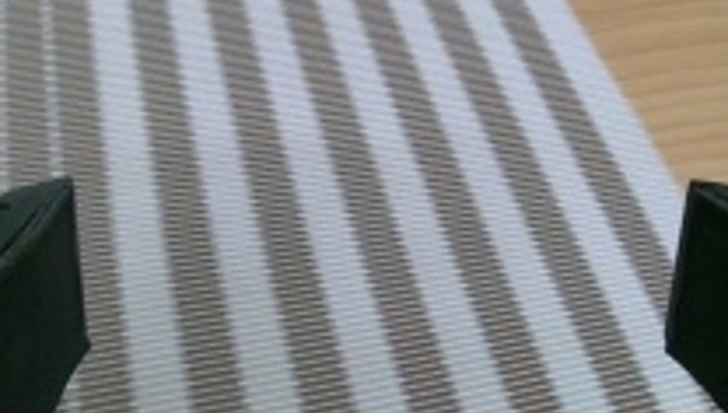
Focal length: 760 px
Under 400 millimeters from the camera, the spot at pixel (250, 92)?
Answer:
Yes
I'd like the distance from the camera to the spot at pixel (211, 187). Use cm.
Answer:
18.9 centimeters
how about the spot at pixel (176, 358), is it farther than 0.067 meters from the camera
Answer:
Yes
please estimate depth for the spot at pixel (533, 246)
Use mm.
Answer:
196 millimeters
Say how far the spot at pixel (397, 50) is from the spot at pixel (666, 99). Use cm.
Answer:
8.3 centimeters
